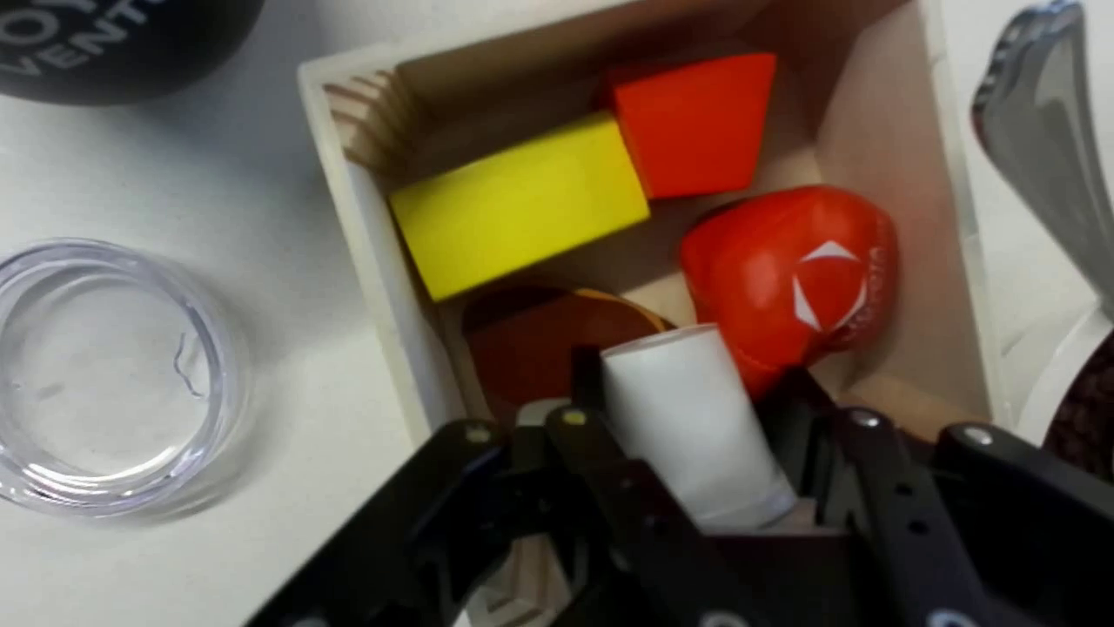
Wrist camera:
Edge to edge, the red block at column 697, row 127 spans 3.8 centimeters.
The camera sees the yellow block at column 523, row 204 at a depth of 16.1 centimeters.
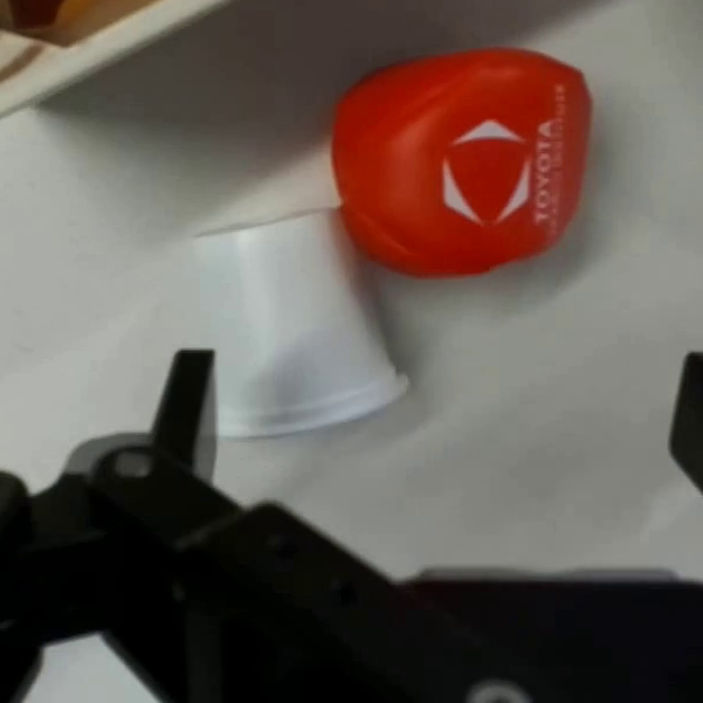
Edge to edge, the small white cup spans 4.2 centimeters.
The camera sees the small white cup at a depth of 21.1 centimeters.
